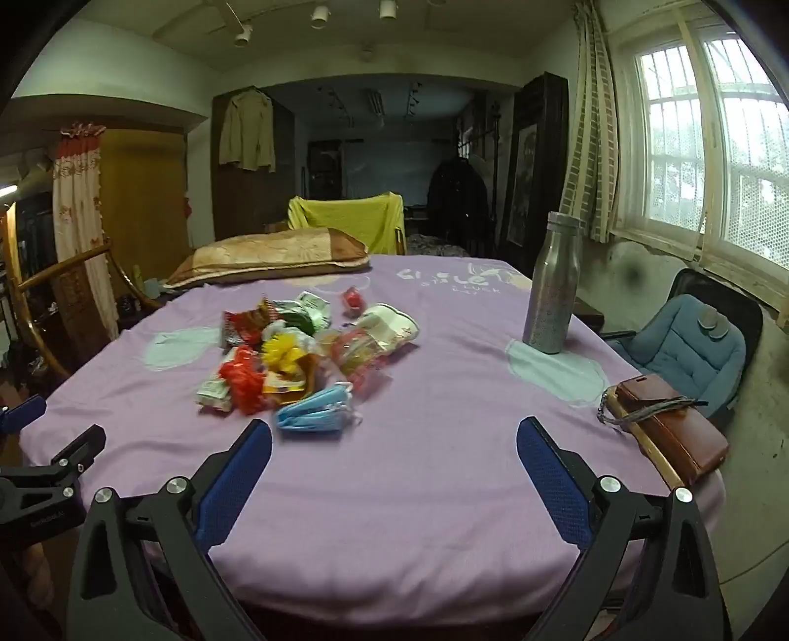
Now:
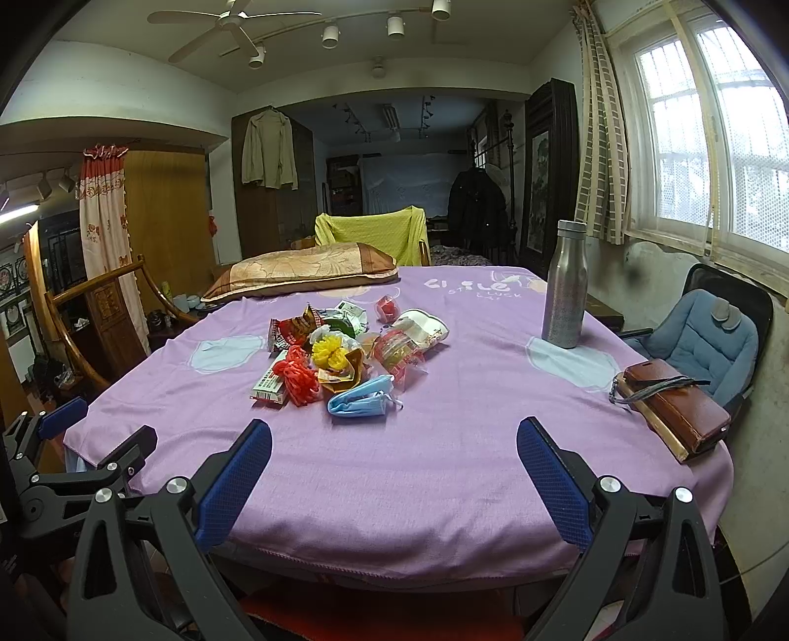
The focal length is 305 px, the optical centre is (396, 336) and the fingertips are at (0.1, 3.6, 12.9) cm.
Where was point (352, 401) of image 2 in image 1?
[302, 415]
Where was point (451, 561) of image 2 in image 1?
[412, 613]
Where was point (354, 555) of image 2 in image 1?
[301, 601]
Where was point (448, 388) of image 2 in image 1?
[415, 398]
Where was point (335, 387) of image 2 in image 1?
[283, 398]
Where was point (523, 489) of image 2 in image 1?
[499, 533]
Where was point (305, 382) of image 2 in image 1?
[251, 388]
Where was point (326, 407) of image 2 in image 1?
[274, 418]
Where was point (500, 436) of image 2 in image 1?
[474, 461]
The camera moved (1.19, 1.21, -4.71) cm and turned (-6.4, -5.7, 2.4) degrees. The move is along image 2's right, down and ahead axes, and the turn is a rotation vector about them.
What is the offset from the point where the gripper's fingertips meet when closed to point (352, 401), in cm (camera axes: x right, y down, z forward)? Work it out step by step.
Match in image 1: (302, 415)
Lens distortion: too large to triangulate
Estimated depth ≈ 32.5 cm
Right of the camera ≈ -4.7 cm
Down from the camera ≈ 7.2 cm
From the fingertips = (right, down, depth) - fingertips = (-4.7, 7.2, 32.5) - (0.1, 3.6, 12.9) = (-4.8, 3.6, 19.6) cm
Between the fingers? no
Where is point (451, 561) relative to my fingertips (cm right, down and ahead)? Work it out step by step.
Match in image 1: (412, 613)
Lens distortion: too large to triangulate
Estimated depth ≈ 18.0 cm
Right of the camera ≈ 4.2 cm
Down from the camera ≈ 17.0 cm
From the fingertips = (right, down, depth) - fingertips = (4.2, 17.0, 18.0) - (0.1, 3.6, 12.9) = (4.1, 13.4, 5.1) cm
Between the fingers? no
